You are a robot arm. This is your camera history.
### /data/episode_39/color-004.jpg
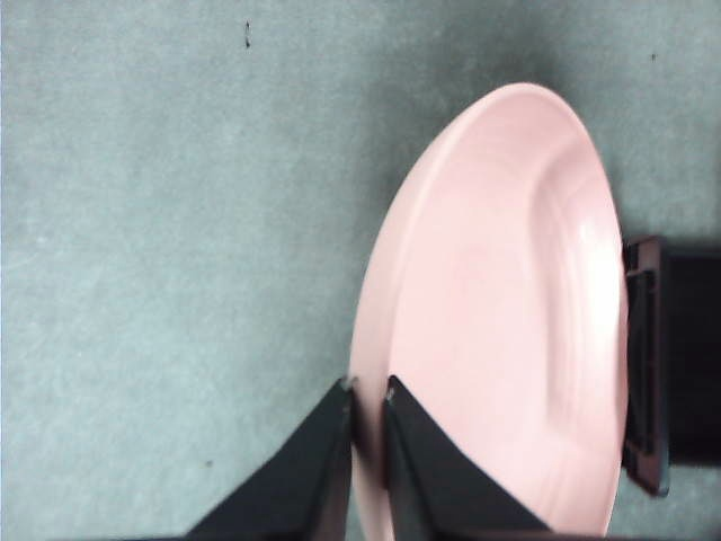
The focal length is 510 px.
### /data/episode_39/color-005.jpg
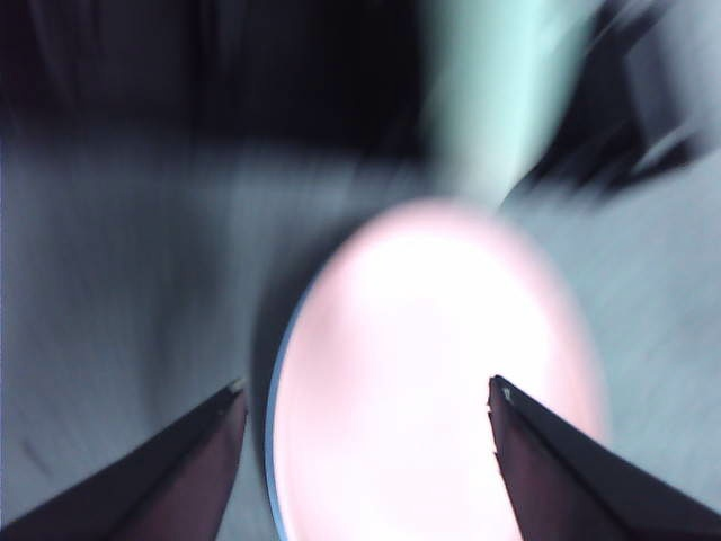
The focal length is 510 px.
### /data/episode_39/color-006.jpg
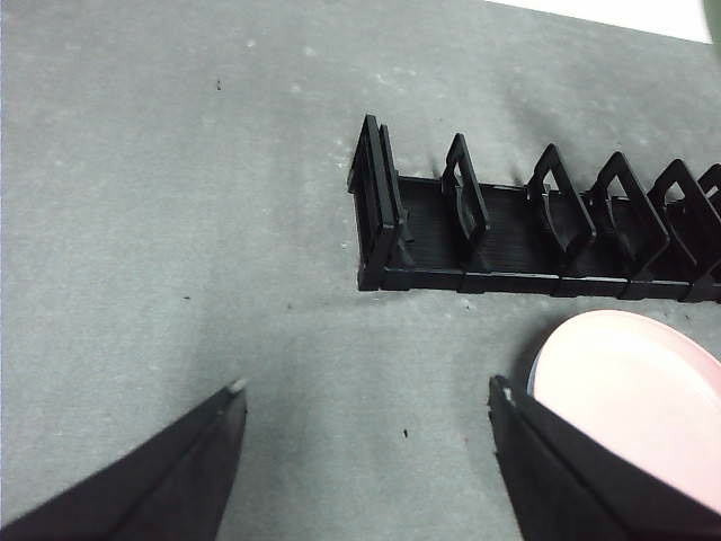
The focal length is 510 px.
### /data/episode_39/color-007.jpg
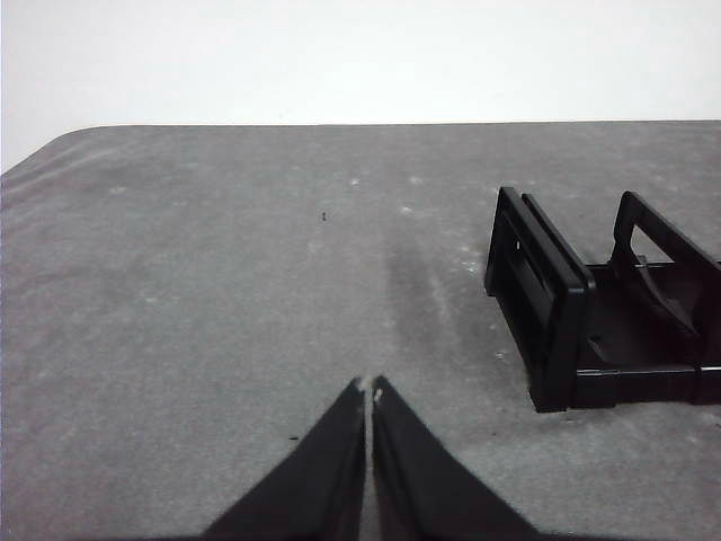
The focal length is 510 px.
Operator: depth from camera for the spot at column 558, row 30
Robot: The camera's distance to the spot at column 558, row 30 comes out to 648 millimetres.
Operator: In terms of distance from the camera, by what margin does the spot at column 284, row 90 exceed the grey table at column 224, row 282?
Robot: From the viewpoint, the spot at column 284, row 90 is farther than the grey table at column 224, row 282 by approximately 302 millimetres.
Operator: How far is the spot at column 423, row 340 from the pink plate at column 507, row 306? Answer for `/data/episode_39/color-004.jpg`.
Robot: The distance from the spot at column 423, row 340 to the pink plate at column 507, row 306 is 65 millimetres.
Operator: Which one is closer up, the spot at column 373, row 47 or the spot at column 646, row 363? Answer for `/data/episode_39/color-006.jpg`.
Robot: For the spot at column 373, row 47 versus the spot at column 646, row 363, closer to the camera is the spot at column 646, row 363.
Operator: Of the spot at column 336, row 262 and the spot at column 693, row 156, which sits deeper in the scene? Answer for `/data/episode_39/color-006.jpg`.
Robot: As for the spot at column 336, row 262 and the spot at column 693, row 156, the farther away is the spot at column 693, row 156.
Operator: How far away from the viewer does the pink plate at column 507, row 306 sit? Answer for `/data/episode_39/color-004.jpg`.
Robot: The range from the camera to the pink plate at column 507, row 306 is 227 millimetres.
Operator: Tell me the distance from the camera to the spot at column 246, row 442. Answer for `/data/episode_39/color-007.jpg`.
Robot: Seen from the camera, the spot at column 246, row 442 lies at a depth of 253 millimetres.
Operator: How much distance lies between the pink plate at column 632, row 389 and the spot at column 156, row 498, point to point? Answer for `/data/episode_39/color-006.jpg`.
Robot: The pink plate at column 632, row 389 and the spot at column 156, row 498 are 398 millimetres apart.
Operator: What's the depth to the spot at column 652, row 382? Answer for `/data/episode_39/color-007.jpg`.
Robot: The estimated depth of the spot at column 652, row 382 from the camera is 268 millimetres.
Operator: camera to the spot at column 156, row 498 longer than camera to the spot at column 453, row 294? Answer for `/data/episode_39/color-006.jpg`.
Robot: No.
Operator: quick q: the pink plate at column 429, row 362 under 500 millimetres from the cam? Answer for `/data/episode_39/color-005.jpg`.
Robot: Yes.
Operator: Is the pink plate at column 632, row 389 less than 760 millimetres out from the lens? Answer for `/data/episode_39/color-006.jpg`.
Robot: Yes.
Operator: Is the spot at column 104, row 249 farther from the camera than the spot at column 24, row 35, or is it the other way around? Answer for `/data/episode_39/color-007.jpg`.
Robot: Out of the spot at column 104, row 249 and the spot at column 24, row 35, the one further from the camera is the spot at column 24, row 35.
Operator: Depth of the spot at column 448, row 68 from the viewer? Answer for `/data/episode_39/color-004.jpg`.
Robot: The spot at column 448, row 68 is at a depth of 299 millimetres.
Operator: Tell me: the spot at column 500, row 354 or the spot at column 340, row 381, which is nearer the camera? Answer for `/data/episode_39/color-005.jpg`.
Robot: Looking at the spot at column 500, row 354 and the spot at column 340, row 381, what sits nearer the lens is the spot at column 340, row 381.
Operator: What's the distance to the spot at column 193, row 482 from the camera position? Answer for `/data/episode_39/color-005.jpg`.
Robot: The estimated depth of the spot at column 193, row 482 from the camera is 93 millimetres.
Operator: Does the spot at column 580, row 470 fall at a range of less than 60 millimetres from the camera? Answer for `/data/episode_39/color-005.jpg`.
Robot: No.
